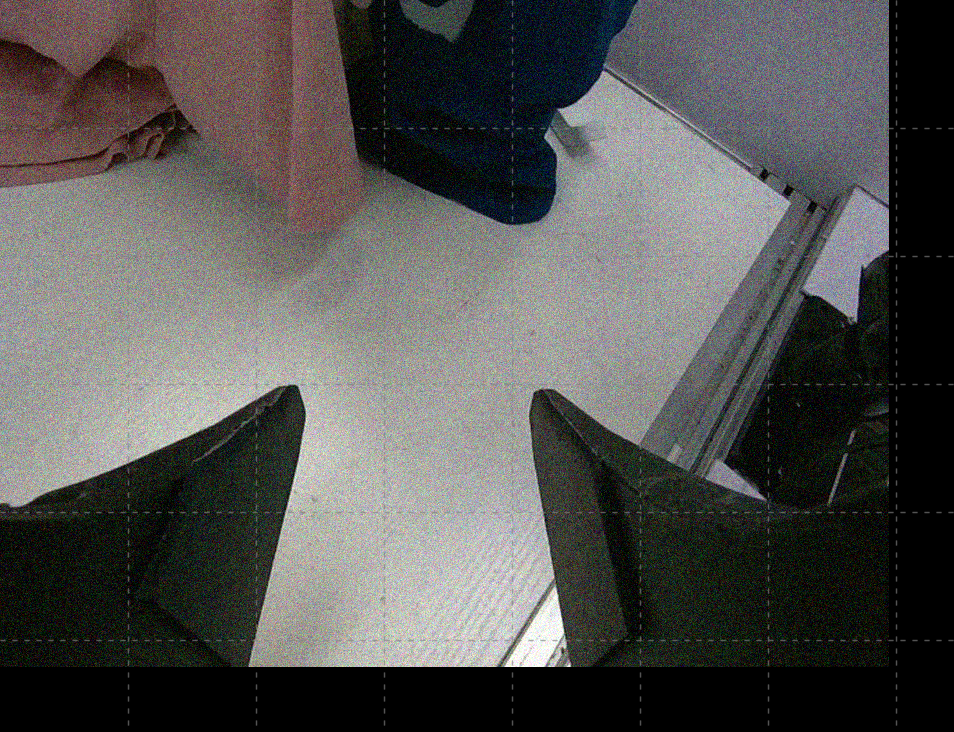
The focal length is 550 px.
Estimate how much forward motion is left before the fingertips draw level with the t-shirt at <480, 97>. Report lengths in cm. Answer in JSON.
{"value_cm": 28.0}
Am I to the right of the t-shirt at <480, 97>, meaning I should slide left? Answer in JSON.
{"value": false}
